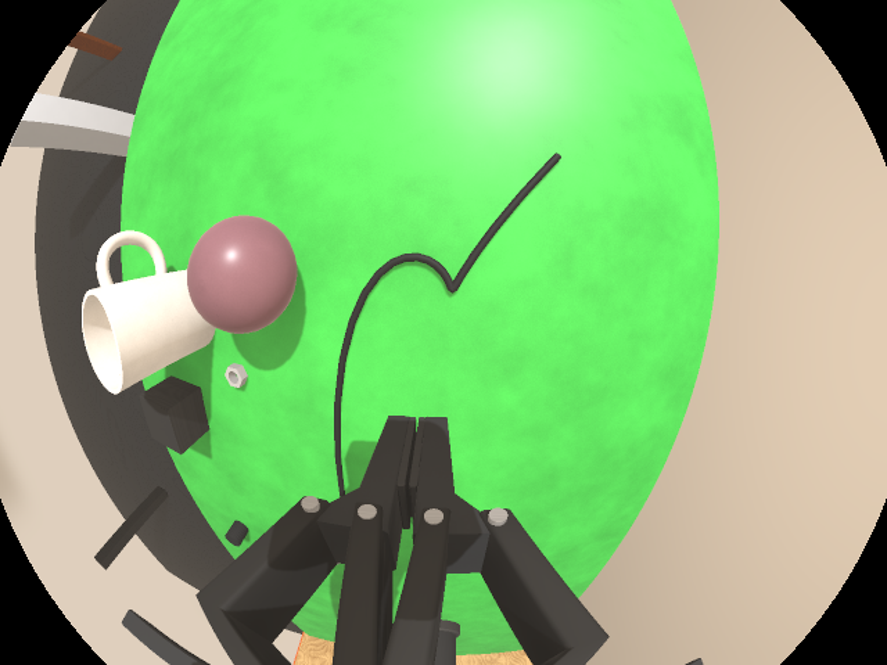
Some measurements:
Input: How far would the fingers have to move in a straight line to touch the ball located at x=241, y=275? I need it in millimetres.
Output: ~107 mm
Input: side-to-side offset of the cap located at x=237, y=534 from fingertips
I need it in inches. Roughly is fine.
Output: 9 in to the left
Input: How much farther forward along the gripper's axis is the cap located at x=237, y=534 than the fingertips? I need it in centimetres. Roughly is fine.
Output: ~5 cm
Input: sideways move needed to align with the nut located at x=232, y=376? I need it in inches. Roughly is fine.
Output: 6 in to the left
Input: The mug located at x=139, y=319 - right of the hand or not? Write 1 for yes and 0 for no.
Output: 0
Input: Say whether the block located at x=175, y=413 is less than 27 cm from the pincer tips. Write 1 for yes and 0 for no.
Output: 1
